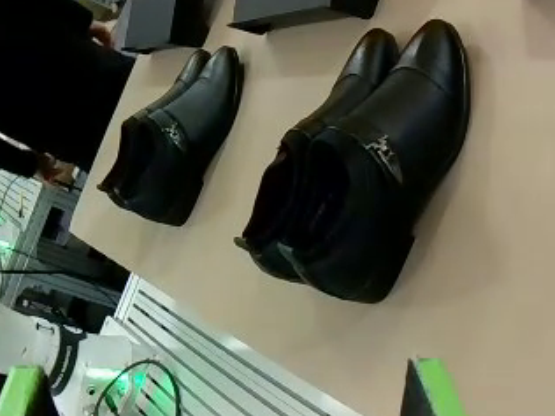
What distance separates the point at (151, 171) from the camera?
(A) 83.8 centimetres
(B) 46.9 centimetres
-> (A)
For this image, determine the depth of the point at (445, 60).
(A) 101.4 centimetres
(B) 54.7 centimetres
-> (B)
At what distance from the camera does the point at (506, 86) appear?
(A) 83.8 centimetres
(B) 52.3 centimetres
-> (B)
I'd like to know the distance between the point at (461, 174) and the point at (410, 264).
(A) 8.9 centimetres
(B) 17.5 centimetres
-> (A)
